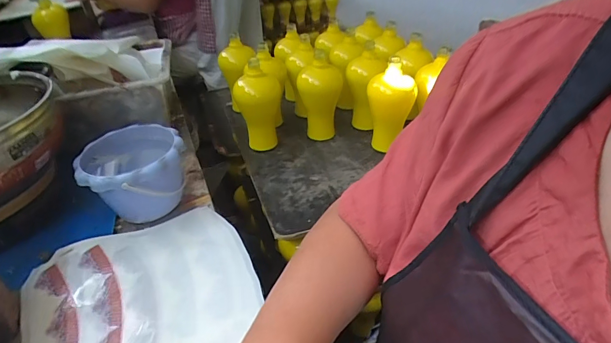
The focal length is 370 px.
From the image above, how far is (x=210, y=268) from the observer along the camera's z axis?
1.701ft

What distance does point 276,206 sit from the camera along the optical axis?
0.731 meters

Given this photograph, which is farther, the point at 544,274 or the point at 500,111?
the point at 500,111

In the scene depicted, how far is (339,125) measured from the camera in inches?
39.92

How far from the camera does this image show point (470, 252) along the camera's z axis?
0.737 feet

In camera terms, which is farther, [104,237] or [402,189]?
[104,237]

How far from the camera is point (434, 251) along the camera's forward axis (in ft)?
0.859

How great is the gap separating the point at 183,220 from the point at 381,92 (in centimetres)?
47.2

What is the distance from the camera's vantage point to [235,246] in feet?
1.799

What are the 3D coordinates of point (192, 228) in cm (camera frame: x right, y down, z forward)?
(-17.6, 8.9, 57.8)

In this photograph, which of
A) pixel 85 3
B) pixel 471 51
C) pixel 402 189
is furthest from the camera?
pixel 85 3

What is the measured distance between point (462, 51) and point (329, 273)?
20.6 cm

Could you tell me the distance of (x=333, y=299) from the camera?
0.307 metres

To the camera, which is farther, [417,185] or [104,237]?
[104,237]

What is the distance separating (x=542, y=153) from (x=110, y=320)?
0.495 m

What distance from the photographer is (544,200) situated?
0.686ft

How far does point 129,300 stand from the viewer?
483mm

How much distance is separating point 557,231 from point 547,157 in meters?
0.042

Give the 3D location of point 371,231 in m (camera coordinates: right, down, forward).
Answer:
(0.061, 0.055, 0.338)

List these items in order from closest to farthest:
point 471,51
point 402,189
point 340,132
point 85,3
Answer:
point 471,51, point 402,189, point 340,132, point 85,3

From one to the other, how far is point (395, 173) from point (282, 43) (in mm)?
879

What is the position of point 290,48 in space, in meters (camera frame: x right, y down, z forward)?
(-0.043, -0.363, 1.092)

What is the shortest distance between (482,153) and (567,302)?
0.313ft
